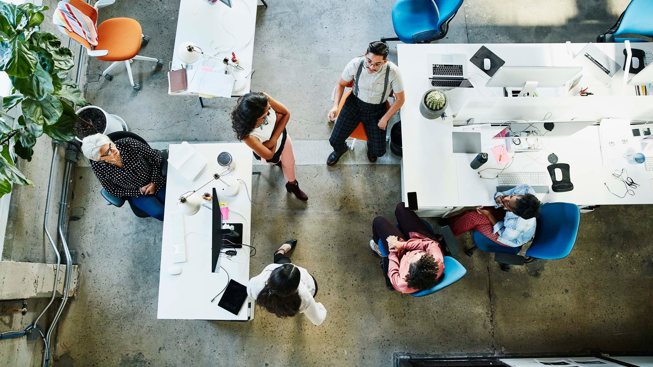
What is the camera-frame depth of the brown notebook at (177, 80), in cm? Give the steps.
Opposite edges: (177, 69), (177, 92)
Actual size across the line of sight ~ 19.6 cm
Size in the image = 92 - 69 = 23 px
Focal length ~ 340 px
Distance from the camera = focal length * actual size / size in the image = 340 * 19.6 / 23 = 289.7 cm
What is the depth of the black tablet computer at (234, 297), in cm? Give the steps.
Opposite edges: (241, 283), (227, 310)
Actual size across the line of sight ~ 22.0 cm
Size in the image = sqrt((241 - 227)**2 + (310 - 283)**2) = 30 px
Distance from the camera = focal length * actual size / size in the image = 340 * 22.0 / 30 = 249.3 cm
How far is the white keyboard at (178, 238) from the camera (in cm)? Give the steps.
Opposite edges: (176, 212), (179, 262)
Actual size across the line of sight ~ 38.0 cm
Size in the image = sqrt((179 - 176)**2 + (262 - 212)**2) = 50 px
Distance from the camera = focal length * actual size / size in the image = 340 * 38.0 / 50 = 258.4 cm
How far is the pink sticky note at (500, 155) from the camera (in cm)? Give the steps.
Opposite edges: (497, 145), (504, 163)
Actual size across the line of sight ~ 15.9 cm
Size in the image = sqrt((504 - 497)**2 + (163 - 145)**2) = 19 px
Distance from the camera = focal length * actual size / size in the image = 340 * 15.9 / 19 = 284.5 cm
